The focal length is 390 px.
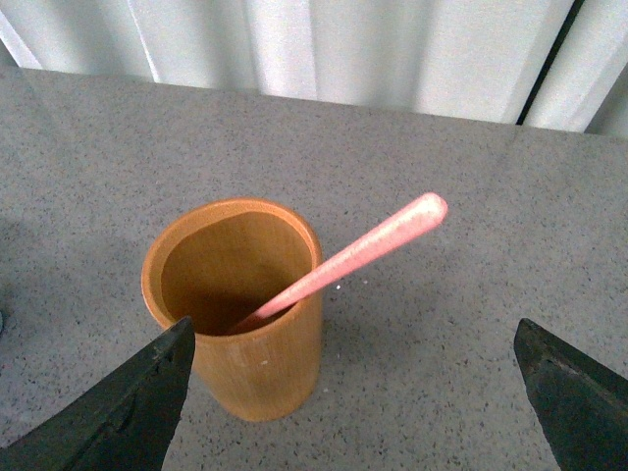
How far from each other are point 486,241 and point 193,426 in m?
0.278

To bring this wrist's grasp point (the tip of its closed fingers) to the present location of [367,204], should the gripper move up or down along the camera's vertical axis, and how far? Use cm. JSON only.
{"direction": "up", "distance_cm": 5.7}

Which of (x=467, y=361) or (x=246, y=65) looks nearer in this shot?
(x=467, y=361)

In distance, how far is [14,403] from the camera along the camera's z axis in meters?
0.269

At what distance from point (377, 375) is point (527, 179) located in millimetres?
262

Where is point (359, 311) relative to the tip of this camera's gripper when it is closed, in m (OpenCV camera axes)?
(0.027, 0.033, 0.206)

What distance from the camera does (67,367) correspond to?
284mm

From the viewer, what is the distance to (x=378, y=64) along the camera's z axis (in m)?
0.450

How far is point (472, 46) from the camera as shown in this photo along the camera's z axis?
1.289 feet

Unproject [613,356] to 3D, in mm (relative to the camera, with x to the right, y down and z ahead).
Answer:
(219, 85, 283)

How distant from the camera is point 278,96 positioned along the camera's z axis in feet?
1.599

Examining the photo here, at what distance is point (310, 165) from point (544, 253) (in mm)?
235

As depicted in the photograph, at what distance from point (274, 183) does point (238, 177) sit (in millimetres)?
38

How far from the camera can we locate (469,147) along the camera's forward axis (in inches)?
16.74

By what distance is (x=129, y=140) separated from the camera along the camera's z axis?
439 mm

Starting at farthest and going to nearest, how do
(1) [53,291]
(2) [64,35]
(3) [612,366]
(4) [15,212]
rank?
(2) [64,35] → (4) [15,212] → (1) [53,291] → (3) [612,366]

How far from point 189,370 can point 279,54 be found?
0.426 meters

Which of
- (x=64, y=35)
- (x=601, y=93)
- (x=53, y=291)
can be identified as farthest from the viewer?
(x=64, y=35)

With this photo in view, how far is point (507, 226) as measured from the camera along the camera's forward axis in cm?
35.8

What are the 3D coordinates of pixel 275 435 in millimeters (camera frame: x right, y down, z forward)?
(-26, 127, 253)

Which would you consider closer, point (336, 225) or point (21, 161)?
point (336, 225)

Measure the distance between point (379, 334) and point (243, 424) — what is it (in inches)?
4.52

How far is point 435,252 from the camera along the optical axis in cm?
34.1

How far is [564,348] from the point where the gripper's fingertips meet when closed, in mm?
50

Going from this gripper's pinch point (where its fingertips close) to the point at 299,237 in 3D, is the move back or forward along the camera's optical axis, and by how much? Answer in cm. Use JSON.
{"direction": "forward", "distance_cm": 9.0}

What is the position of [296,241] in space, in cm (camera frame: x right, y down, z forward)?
(-0.9, 0.1, 19.6)

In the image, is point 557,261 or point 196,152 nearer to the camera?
point 557,261
